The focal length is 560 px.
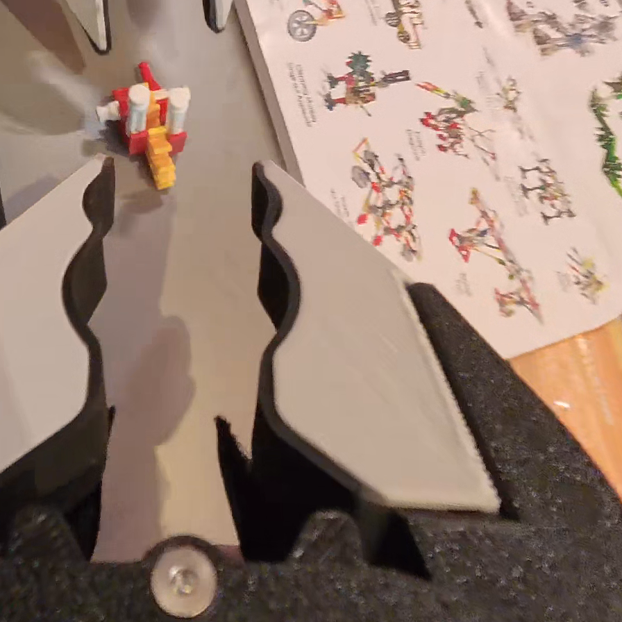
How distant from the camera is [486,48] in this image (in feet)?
0.90

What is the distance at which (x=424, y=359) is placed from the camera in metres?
0.09

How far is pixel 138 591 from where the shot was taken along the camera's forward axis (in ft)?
0.17

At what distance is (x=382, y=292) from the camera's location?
9.7cm

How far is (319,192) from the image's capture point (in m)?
0.22

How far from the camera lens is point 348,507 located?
73 millimetres

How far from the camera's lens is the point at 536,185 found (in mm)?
270

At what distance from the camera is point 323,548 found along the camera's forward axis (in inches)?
2.48
